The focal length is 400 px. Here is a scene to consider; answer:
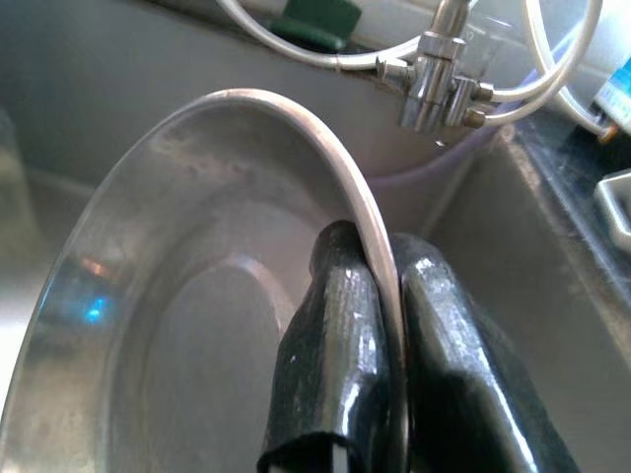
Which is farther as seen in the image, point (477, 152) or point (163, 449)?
point (477, 152)

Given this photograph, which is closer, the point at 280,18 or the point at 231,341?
the point at 231,341

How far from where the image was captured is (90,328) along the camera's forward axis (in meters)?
0.18

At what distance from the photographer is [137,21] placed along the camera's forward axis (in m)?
0.33

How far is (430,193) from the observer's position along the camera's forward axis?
38.1 centimetres

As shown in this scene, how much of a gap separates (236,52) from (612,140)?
1.010 feet

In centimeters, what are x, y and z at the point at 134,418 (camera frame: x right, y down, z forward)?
(-7.7, 7.9, 16.6)

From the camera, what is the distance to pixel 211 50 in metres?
0.34

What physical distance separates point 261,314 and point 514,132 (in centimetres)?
27.2

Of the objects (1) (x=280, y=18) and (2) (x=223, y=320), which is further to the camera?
(1) (x=280, y=18)

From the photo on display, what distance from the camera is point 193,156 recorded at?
0.522 feet

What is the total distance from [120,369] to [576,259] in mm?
228

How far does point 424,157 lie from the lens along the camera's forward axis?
369mm

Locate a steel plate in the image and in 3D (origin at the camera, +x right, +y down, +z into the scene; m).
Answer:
(196, 296), at (-0.050, 0.027, 0.164)

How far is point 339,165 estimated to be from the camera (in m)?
0.09

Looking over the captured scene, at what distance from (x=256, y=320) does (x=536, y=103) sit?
0.698ft

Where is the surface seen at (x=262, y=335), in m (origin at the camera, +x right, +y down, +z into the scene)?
(-0.018, 0.035, 0.134)

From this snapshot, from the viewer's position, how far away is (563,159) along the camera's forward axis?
28.9 centimetres
